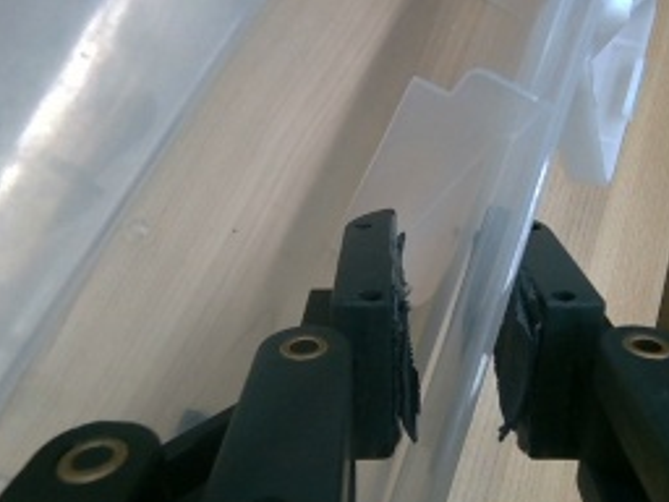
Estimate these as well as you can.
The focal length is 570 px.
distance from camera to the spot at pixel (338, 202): 18.3 cm
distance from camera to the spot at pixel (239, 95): 18.9 cm
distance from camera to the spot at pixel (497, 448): 16.8 cm
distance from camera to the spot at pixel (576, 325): 7.3 cm
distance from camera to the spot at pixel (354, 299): 7.7 cm
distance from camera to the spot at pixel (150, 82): 18.5 cm
